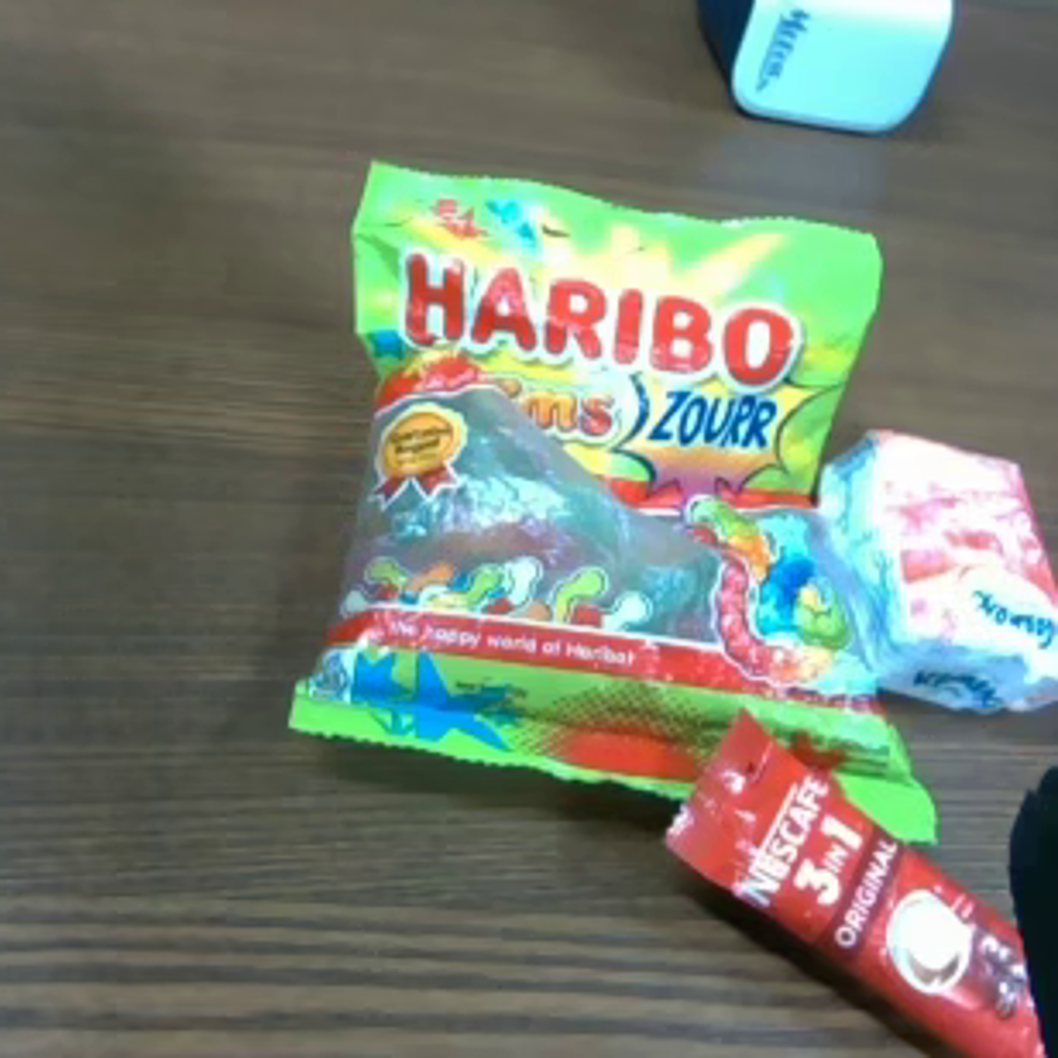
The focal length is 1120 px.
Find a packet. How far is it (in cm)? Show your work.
Pixel: (664, 331)
Edge pixels: (356, 311), (842, 380)
Size in the image = sqrt((842 - 356)^2 + (380 - 311)^2) = 491 px
True size ≈ 13.1 cm
Depth = focal length * true size / size in the image = 1120 * 13.1 / 491 = 29.9 cm
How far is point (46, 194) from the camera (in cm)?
34.7
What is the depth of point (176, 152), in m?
0.375
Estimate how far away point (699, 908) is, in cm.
23.6
